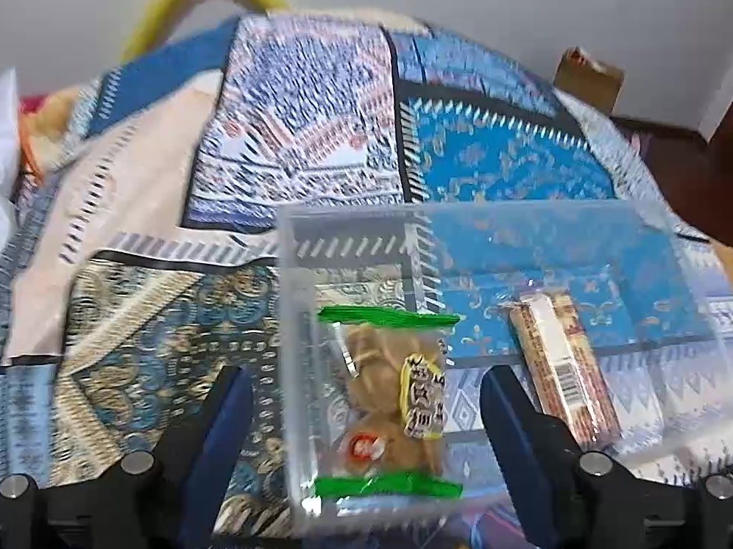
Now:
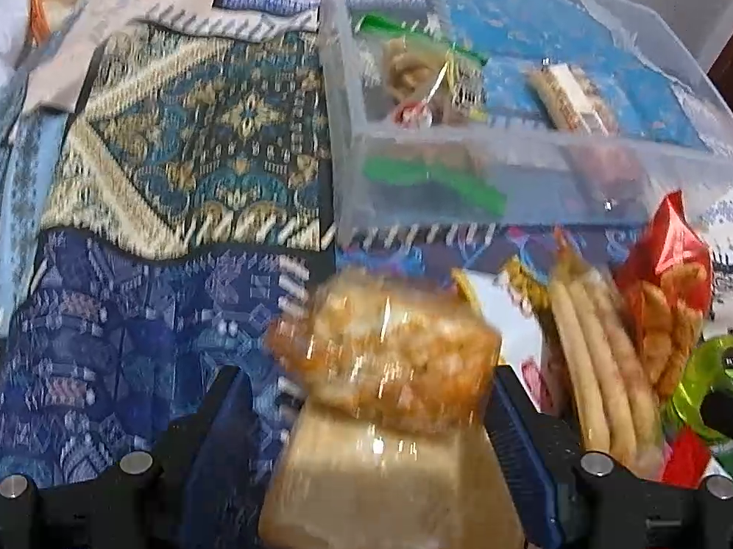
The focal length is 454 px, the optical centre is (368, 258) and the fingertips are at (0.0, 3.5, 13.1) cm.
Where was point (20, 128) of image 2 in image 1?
[11, 372]
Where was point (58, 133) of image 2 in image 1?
[47, 387]
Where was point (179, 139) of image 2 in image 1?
[159, 401]
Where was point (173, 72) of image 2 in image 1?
[146, 314]
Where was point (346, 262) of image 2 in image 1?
out of view
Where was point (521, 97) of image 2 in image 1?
[499, 335]
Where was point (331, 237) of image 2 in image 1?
[297, 534]
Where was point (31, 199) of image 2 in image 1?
[35, 450]
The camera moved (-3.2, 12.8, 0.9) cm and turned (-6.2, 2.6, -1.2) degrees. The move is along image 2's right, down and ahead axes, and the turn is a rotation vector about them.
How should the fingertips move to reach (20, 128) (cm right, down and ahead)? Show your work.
Same point in image 1: (11, 372)
Lens distortion: too large to triangulate
Depth ≈ 20.8 cm
Right of the camera ≈ -21.2 cm
Down from the camera ≈ -7.9 cm
From the fingertips = (right, down, depth) - fingertips = (-21.2, -7.9, 20.8) - (0.0, 3.5, 13.1) = (-21.2, -11.4, 7.7) cm
Would closing now pinch that exact spot? no
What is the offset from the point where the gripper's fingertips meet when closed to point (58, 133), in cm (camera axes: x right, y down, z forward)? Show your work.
Same point in image 1: (47, 387)
Lens distortion: too large to triangulate
Depth ≈ 21.6 cm
Right of the camera ≈ -18.5 cm
Down from the camera ≈ -7.5 cm
From the fingertips = (right, down, depth) - fingertips = (-18.5, -7.5, 21.6) - (0.0, 3.5, 13.1) = (-18.5, -11.0, 8.5) cm
Would closing now pinch that exact spot? no
